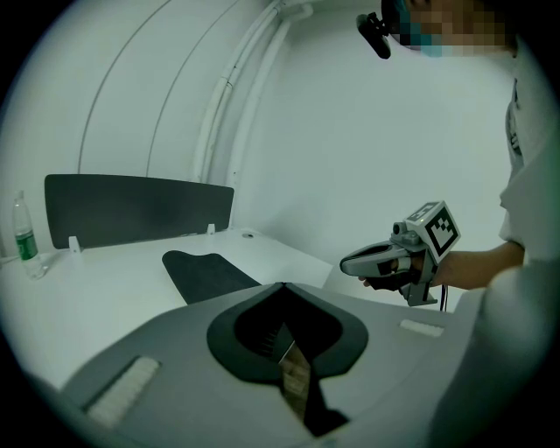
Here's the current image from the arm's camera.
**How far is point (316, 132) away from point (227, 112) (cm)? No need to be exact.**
approx. 51 centimetres

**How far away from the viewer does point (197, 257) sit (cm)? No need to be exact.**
approx. 40 centimetres

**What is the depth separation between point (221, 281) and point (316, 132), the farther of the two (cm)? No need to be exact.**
approx. 31 centimetres

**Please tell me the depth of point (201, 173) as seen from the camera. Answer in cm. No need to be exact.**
approx. 54 centimetres

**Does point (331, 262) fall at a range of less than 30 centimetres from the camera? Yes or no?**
no

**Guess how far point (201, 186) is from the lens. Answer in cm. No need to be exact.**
approx. 52 centimetres

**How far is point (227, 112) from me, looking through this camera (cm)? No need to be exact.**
approx. 59 centimetres

